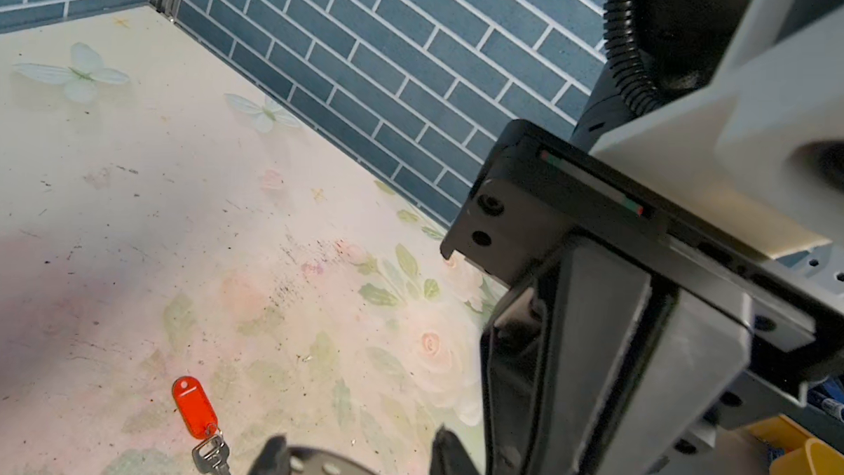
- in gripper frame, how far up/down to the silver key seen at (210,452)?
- down by 24.2 cm
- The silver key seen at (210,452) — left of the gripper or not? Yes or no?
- yes
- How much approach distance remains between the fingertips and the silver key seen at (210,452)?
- 17.3 cm
